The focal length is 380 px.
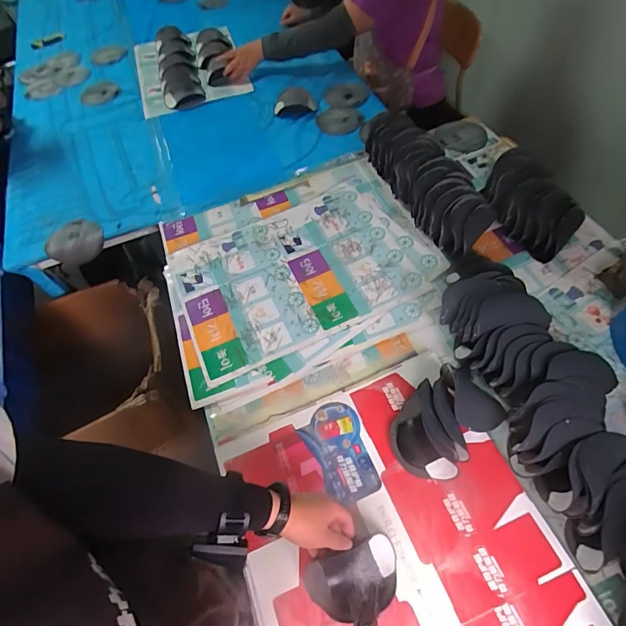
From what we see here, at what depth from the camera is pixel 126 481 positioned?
1.454 feet

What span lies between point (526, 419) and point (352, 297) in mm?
419

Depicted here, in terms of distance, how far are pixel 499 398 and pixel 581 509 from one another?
0.210 metres

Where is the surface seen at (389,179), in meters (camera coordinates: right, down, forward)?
(0.214, -0.372, 1.071)

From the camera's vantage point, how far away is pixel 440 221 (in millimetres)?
902

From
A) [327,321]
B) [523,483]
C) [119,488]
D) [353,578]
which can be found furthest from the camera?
[327,321]

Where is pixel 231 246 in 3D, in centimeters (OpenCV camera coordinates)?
(-21.0, -17.3, 99.4)

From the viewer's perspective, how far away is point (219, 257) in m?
0.981

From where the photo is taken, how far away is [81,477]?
42.7cm

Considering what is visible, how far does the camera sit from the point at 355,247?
3.173 feet

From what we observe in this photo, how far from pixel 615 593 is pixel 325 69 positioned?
1.743m

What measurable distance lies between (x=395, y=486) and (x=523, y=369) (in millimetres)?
305

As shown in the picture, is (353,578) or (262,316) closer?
(353,578)

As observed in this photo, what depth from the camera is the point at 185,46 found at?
5.368 feet

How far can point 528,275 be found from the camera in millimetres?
898

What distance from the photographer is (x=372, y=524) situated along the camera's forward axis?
64.1 centimetres

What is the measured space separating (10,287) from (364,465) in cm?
106.7

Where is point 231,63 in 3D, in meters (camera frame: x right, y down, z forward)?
(-0.307, -0.941, 1.451)

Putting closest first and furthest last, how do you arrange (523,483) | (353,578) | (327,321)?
(353,578)
(523,483)
(327,321)

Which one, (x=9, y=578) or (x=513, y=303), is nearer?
(x=9, y=578)

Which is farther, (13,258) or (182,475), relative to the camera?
(13,258)

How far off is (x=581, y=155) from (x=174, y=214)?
64.02 inches

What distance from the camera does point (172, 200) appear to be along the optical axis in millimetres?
1145
